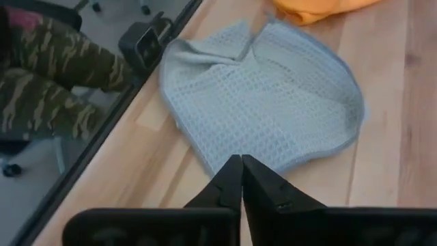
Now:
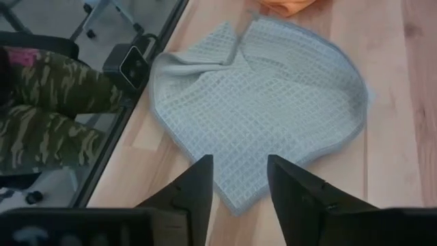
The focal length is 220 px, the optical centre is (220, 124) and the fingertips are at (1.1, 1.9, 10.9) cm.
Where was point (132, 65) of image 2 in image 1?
[147, 45]
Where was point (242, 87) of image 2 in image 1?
[249, 83]
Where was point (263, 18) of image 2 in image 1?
[278, 22]
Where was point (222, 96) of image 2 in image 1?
[230, 89]
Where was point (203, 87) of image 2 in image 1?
[212, 77]
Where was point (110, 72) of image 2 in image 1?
[126, 47]
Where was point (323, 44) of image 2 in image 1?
[330, 57]
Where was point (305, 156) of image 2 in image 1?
[300, 156]
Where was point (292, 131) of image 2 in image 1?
[291, 132]
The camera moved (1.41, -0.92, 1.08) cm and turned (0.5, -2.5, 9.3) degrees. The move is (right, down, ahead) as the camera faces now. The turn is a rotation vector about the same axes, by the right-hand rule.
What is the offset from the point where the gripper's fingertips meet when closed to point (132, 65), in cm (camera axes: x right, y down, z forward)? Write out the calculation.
In image 1: (147, 45)
Lens distortion: small, but there's too little parallax to triangulate reliably
Depth by eye ≈ 27.4 cm
Right of the camera = (x - centre x) * depth / focal length = (132 - 220) * 27.4 / 220 = -11.0 cm
Down from the camera = (y - centre y) * depth / focal length = (65 - 124) * 27.4 / 220 = -7.3 cm
Offset = (right, down, depth) - fingertips = (-11.0, -7.3, 27.4) - (1.1, 1.9, 10.9) = (-12.1, -9.2, 16.5) cm
Would closing now pinch that exact spot? no
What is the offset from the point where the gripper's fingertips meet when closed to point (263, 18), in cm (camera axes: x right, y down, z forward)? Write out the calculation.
In image 1: (278, 22)
Lens distortion: small
With the camera's turn undone = (278, 22) rotated by (-0.5, 2.5, -9.3) degrees = (271, 14)
Disparity in x = 271 - 263 = 8 px, too small to triangulate
Depth by eye ≈ 30.4 cm
Right of the camera = (x - centre x) * depth / focal length = (263 - 220) * 30.4 / 220 = 5.9 cm
Down from the camera = (y - centre y) * depth / focal length = (18 - 124) * 30.4 / 220 = -14.6 cm
Offset = (right, down, depth) - fingertips = (5.9, -14.6, 30.4) - (1.1, 1.9, 10.9) = (4.8, -16.5, 19.5) cm
Would closing now pinch that exact spot? no
